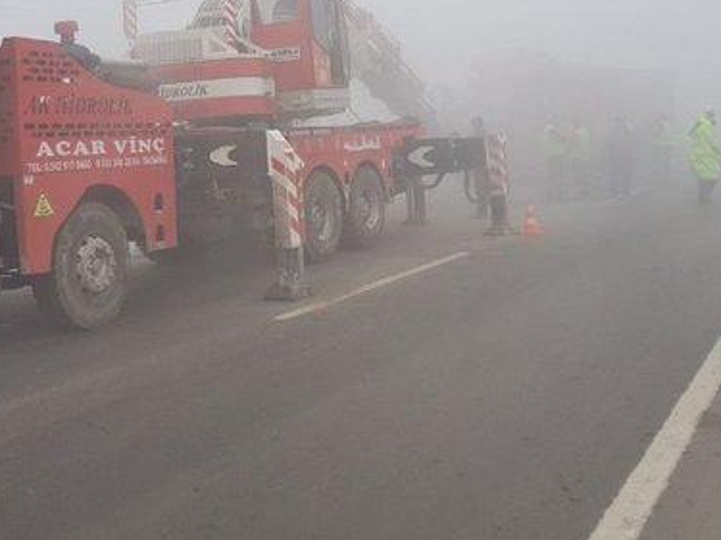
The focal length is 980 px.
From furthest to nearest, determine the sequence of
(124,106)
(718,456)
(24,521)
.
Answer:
(124,106)
(718,456)
(24,521)

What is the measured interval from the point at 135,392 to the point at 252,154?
14.4ft

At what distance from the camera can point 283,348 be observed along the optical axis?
6661 millimetres

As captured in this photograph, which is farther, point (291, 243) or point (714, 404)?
point (291, 243)

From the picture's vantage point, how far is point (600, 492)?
413cm

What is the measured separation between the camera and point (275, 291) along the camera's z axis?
8.64 metres

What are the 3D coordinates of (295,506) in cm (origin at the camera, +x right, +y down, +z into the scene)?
(-27, 96, 396)

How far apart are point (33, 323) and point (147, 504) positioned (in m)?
4.25

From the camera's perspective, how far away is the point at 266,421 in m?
5.04

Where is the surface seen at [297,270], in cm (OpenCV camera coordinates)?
(-57, 0, 877)

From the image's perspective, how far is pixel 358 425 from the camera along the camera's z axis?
4.98 m

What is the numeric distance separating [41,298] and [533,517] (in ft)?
15.3

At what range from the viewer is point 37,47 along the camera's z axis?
22.5 ft

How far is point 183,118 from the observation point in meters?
11.0

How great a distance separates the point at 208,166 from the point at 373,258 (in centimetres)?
272

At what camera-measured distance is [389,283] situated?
9347 mm

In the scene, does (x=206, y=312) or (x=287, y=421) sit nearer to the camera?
(x=287, y=421)

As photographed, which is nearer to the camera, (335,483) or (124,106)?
(335,483)

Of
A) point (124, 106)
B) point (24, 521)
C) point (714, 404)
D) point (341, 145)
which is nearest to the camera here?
point (24, 521)

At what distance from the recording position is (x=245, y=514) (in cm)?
388

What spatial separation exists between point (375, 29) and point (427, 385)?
12.4m

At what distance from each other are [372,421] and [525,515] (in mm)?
1311

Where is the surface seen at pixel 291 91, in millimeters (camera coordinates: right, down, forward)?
(-841, -2160, 11900)
